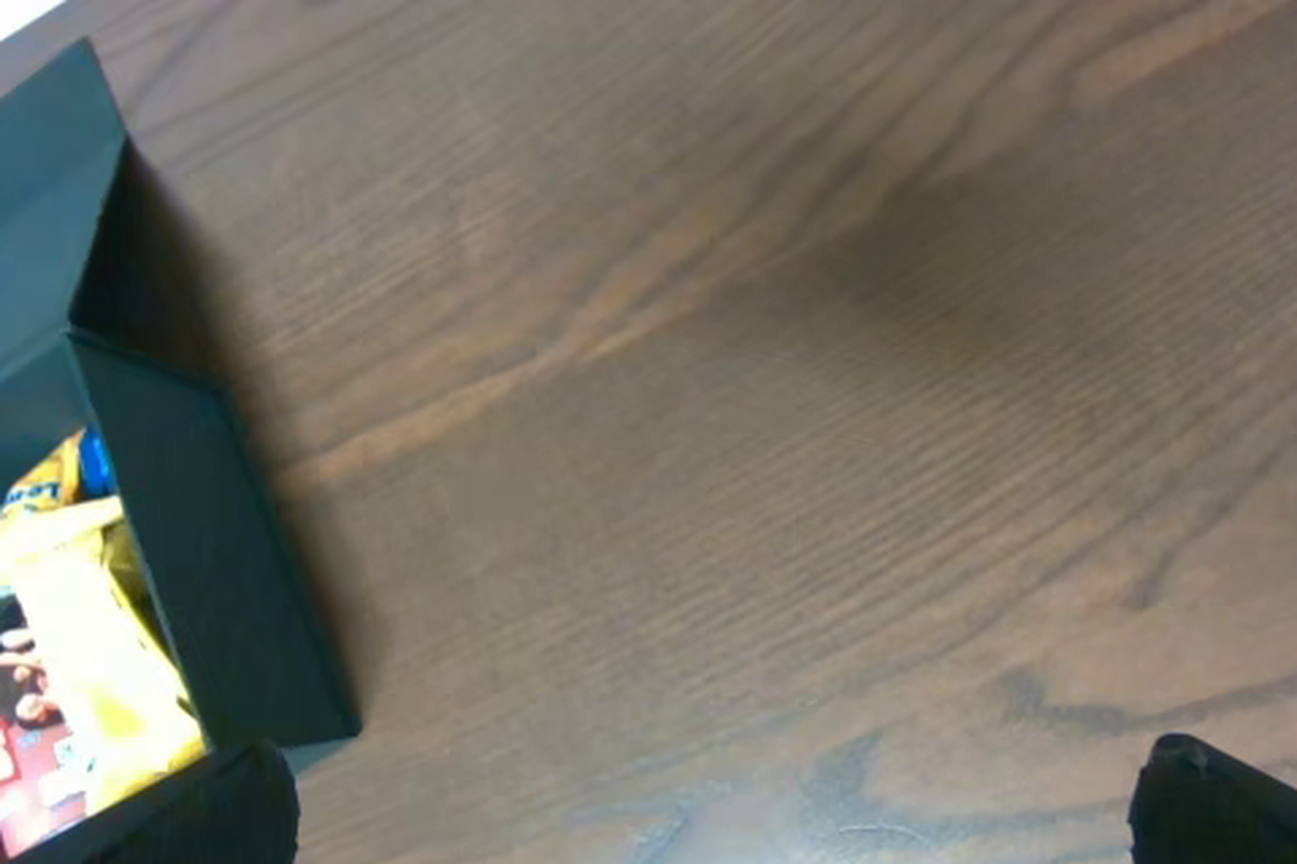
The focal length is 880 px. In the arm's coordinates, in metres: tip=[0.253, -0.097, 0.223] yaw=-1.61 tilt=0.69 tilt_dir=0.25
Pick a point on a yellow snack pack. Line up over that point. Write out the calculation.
Yellow snack pack: at (63, 556)
Where the gripper would land: (854, 722)
Gap right in the picture ≈ -0.279 m
Gap up in the picture ≈ 0.058 m
Picture right, in the arm's axes = (cos(yaw), sin(yaw)) = (cos(-1.61), sin(-1.61)) = (-0.039, -0.999)
Picture up, in the arm's axes = (-sin(yaw), cos(yaw)) = (0.999, -0.039)
Move = gap right × picture right + gap up × picture up = -0.279 × (-0.039, -0.999) + 0.058 × (0.999, -0.039) = (0.069, 0.276) m
Target = tip + move = (0.253, -0.097) + (0.069, 0.276) = (0.322, 0.179) m
Length of the move = √(0.069² + 0.276²) = 0.284 m
Lined up to begin with (within 0.02 m)? 0.284 ≥ 0.02, so no
